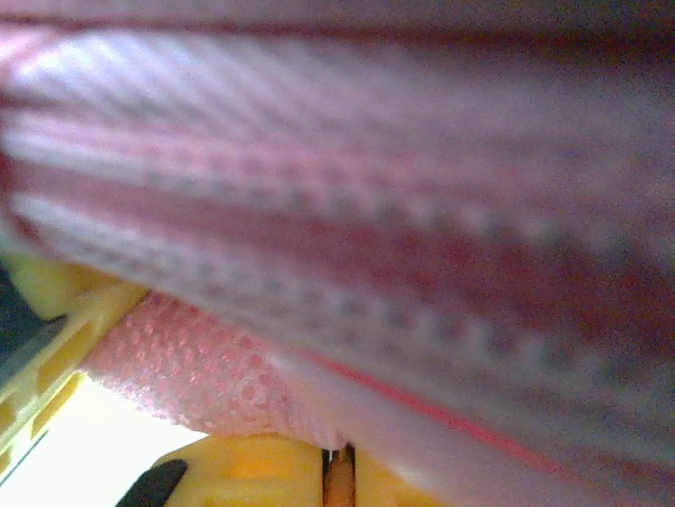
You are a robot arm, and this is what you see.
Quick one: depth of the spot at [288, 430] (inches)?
~2.8 inches

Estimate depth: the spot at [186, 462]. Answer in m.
~0.063 meters

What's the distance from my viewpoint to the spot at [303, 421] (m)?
~0.073 meters

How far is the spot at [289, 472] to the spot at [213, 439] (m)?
~0.016 meters

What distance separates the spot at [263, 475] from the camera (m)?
~0.062 meters

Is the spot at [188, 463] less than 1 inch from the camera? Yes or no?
no

